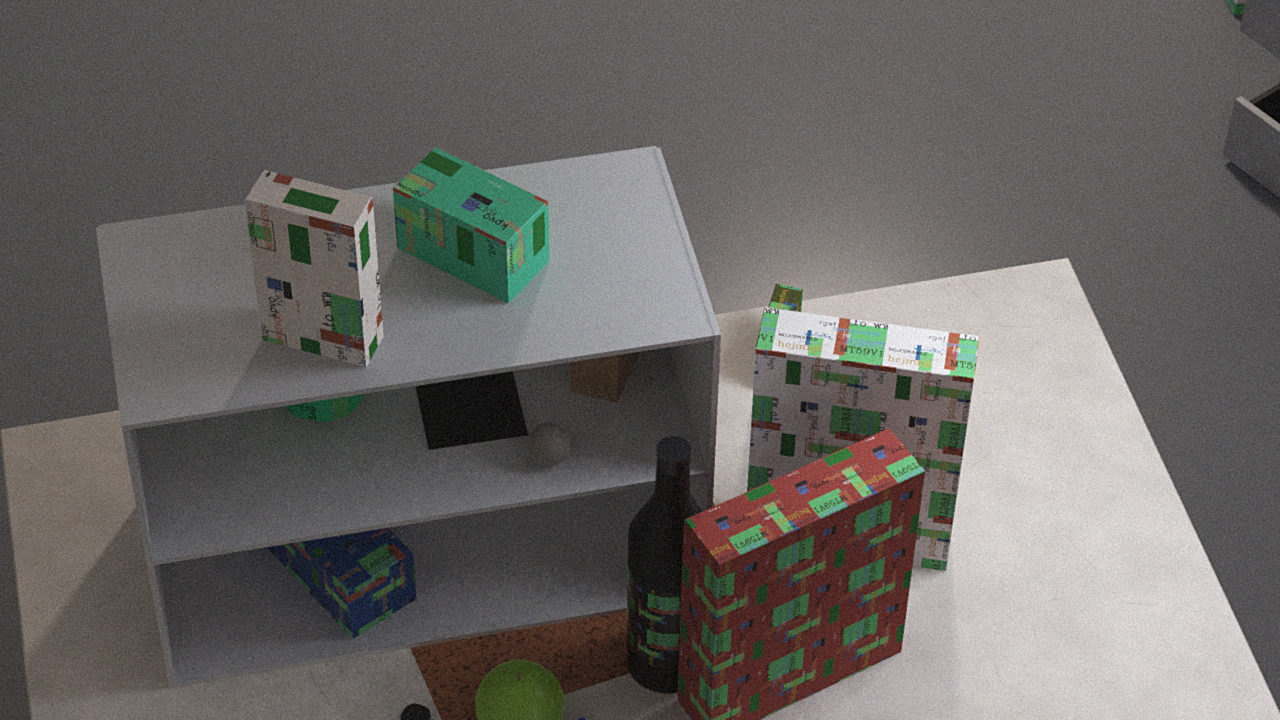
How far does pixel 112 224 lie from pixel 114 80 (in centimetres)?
166.6

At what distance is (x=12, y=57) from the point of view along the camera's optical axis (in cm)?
417.5

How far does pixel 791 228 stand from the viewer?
3955 millimetres

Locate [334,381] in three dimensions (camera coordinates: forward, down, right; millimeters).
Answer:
(2406, 18, -257)

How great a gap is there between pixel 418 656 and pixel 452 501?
0.193 meters

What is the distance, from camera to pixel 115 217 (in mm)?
3954

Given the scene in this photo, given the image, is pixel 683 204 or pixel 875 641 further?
pixel 683 204

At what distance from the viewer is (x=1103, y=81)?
4.169 m

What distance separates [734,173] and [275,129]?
657 mm

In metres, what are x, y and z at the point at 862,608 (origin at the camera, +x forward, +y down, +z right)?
(2.585, 0.224, 0.201)

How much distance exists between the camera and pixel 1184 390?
3760 mm

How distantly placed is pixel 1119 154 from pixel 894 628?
1.586 m

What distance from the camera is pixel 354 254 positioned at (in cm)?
231.7

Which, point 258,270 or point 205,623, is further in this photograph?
point 205,623

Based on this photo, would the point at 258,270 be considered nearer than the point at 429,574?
Yes

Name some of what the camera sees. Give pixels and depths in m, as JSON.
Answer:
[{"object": "bottle", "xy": [659, 570], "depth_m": 2.510}, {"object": "box", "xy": [861, 398], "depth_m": 2.585}]

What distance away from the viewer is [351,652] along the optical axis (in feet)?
8.733

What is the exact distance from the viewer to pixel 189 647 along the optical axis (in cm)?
266.4
